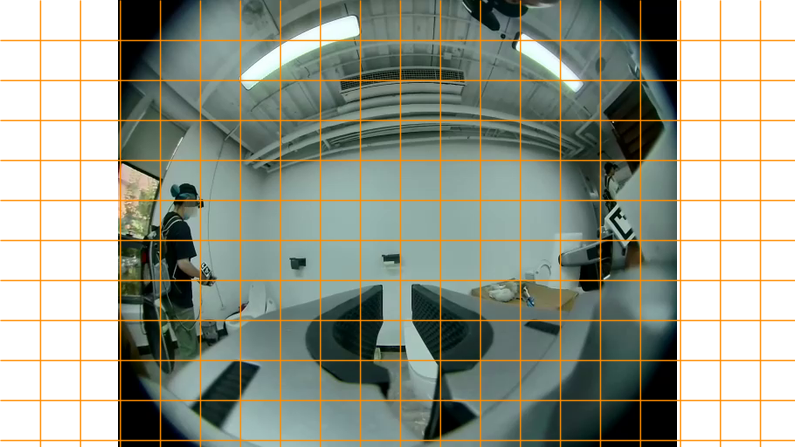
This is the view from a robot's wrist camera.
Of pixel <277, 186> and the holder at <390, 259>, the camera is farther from pixel <277, 186>.
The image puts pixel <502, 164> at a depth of 1.56 m.
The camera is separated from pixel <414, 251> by 1.39 m.
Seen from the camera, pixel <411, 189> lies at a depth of 1.54 m.
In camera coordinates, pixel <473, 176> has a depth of 1.53 m.
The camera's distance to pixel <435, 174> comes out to 1.57 m.
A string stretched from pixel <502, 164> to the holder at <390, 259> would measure 2.05 m.
